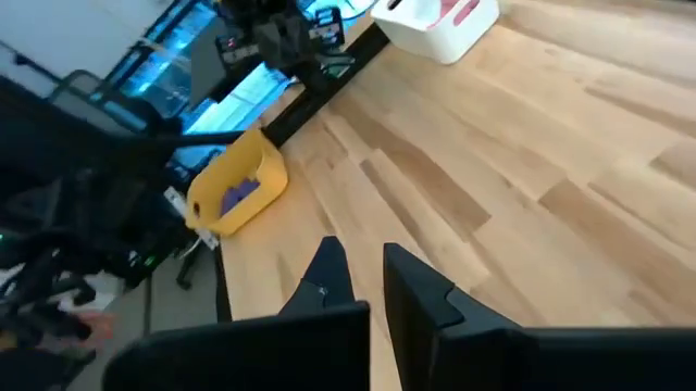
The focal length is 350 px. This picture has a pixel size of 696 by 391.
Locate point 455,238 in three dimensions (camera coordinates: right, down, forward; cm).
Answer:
(11.8, 5.0, 41.6)

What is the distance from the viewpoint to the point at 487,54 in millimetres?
535

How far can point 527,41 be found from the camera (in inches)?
19.75

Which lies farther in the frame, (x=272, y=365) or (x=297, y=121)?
(x=297, y=121)

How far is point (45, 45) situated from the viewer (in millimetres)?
2555

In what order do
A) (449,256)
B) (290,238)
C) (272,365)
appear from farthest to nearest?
(290,238) → (449,256) → (272,365)

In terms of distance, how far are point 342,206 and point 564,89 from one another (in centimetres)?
33.8

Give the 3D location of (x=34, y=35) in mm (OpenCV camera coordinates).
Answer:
(-2288, -1146, 2504)

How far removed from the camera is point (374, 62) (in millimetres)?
711

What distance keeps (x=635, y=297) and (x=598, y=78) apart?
0.841 feet

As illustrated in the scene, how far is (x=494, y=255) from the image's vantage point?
37.8cm

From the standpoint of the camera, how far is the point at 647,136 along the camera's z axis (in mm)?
349

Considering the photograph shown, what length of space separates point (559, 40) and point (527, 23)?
72 millimetres

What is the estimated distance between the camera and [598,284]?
312 millimetres

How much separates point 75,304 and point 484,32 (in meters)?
0.85

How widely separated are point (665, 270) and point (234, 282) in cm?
57.6

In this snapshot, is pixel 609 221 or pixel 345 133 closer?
pixel 609 221

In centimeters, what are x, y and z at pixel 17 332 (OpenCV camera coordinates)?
(-56.3, 22.9, 58.7)

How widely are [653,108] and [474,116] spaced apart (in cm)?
19.2

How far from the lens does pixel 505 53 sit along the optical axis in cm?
51.5

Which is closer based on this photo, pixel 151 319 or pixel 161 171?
pixel 161 171

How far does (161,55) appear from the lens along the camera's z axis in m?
2.86

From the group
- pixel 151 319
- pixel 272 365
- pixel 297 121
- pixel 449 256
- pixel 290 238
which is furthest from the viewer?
pixel 151 319
